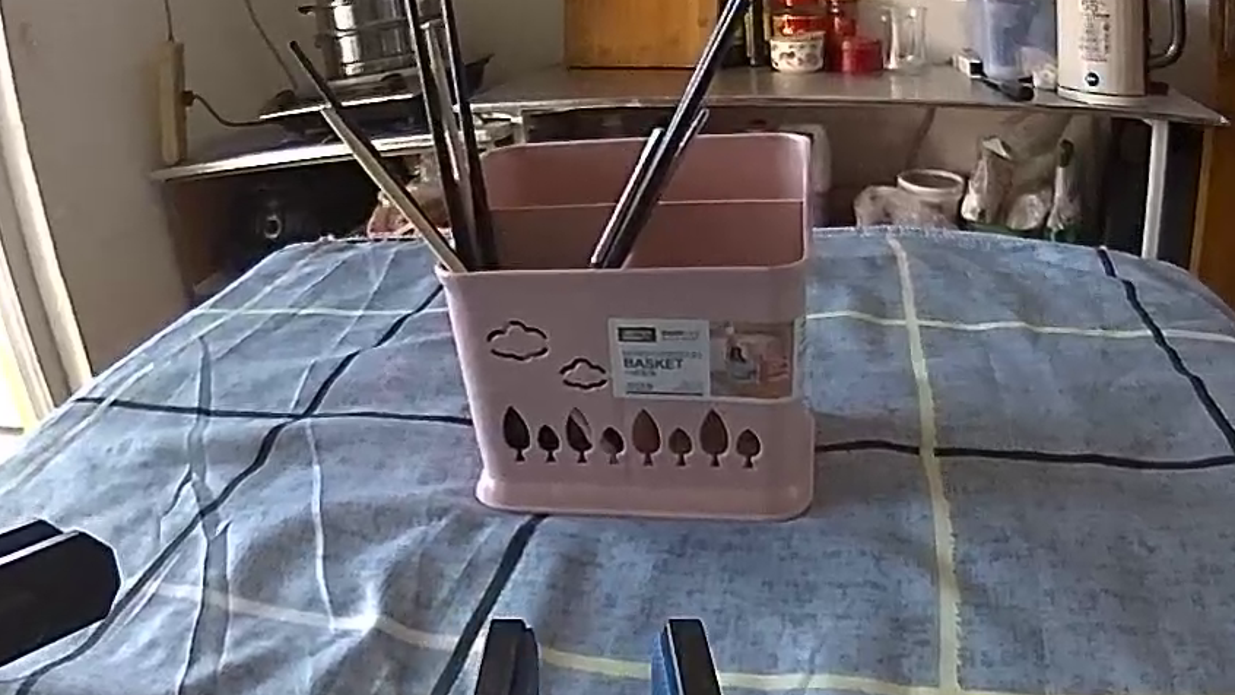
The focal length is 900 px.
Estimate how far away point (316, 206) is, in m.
1.65
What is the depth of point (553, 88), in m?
1.44
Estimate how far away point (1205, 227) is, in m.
1.21
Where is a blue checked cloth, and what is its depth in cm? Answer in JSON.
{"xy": [1083, 600], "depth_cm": 28.8}
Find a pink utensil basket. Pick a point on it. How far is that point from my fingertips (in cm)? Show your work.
Where the fingertips would meet: at (594, 671), depth ≈ 12.9 cm
Pink utensil basket: at (645, 389), depth ≈ 35.5 cm
Forward = object depth - fingertip depth = 35.5 - 12.9 = 22.6 cm
Right of the fingertips ≈ 2.2 cm
Down from the fingertips ≈ -5.0 cm
Distance = √(forward² + right² + down²) = √(22.6² + 2.2² + (-5.0)²) = 23.3 cm
